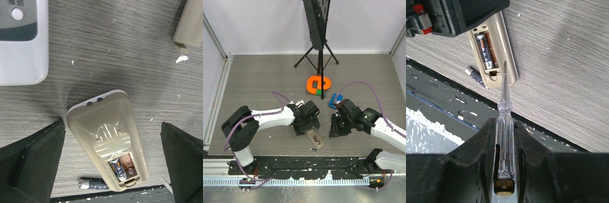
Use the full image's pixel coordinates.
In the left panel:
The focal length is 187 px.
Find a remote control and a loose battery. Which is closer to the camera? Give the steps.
Remote control: pixel (109, 138), depth ≈ 14.0 cm
Loose battery: pixel (93, 184), depth ≈ 20.8 cm
Compare the depths: 14.0 < 20.8
Closer to the camera: remote control
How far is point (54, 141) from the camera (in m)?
0.126
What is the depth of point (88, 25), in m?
0.109
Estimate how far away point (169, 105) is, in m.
0.174
